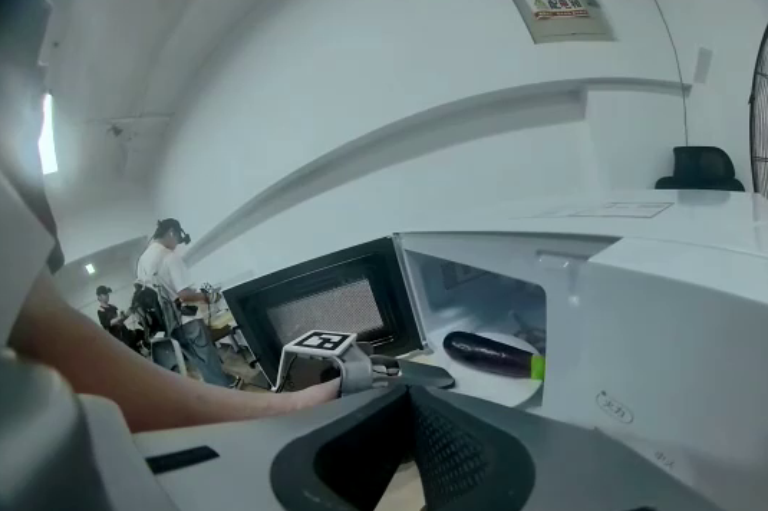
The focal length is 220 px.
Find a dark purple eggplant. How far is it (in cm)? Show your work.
Location: (477, 350)
Edge pixels: (443, 340), (531, 369)
Apparent size = sqrt((531 - 443)^2 + (369 - 340)^2) = 93 px
Real size ≈ 12.3 cm
Depth = focal length * real size / apparent size = 220 * 12.3 / 93 = 29.1 cm
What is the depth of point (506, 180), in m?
0.984
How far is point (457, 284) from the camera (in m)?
0.444
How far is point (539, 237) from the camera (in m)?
0.095
